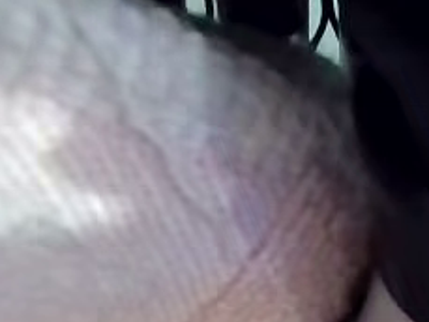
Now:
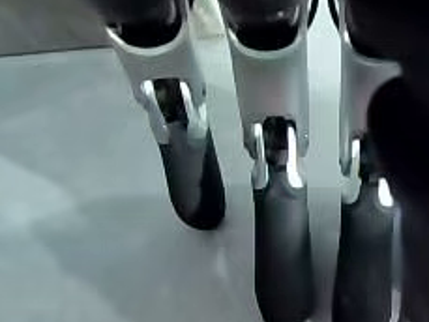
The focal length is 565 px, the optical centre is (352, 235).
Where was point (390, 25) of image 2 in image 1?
on the gripper
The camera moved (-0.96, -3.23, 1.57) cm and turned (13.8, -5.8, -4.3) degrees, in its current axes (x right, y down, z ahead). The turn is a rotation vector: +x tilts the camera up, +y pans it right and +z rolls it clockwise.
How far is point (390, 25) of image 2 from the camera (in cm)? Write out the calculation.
Match in image 1: it moves with the camera, so can't triangulate
Depth ≈ 6.1 cm
